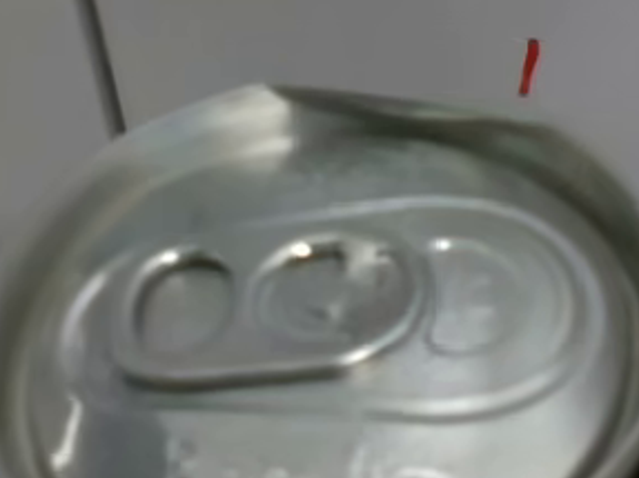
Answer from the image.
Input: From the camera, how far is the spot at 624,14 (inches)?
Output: 7.6 in
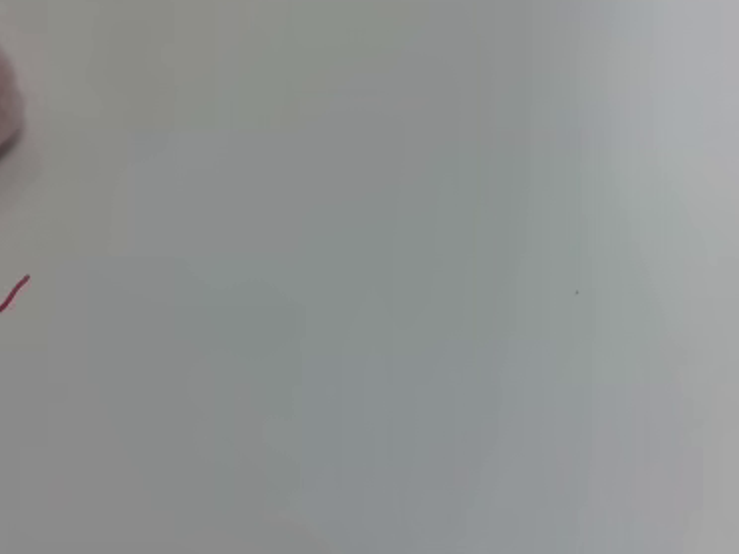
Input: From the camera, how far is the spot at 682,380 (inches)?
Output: 13.2 in
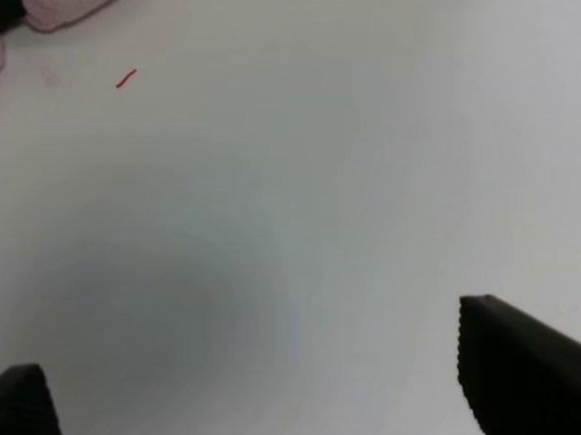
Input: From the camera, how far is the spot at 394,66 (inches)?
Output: 12.9 in
